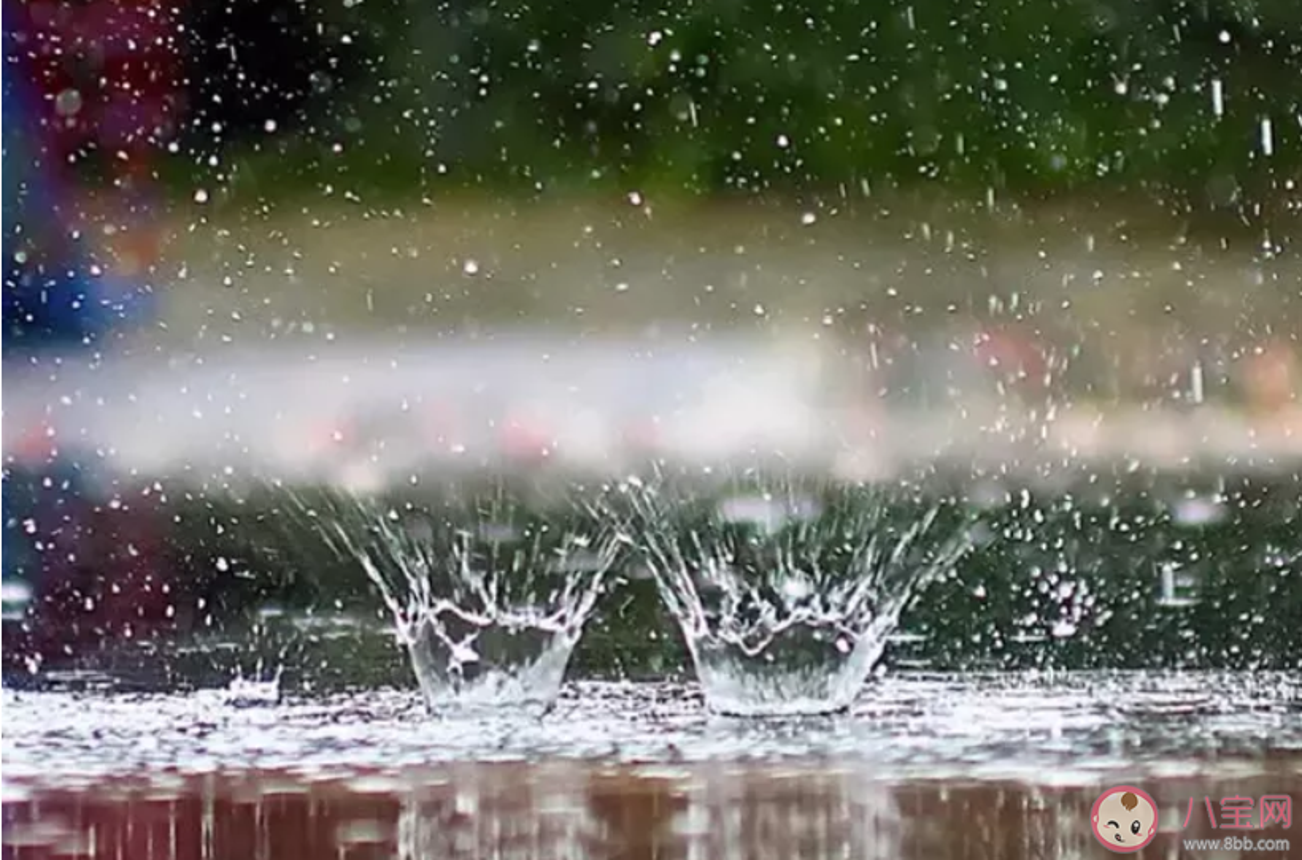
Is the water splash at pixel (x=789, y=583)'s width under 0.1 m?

yes

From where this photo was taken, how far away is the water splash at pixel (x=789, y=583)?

about 36.0 cm

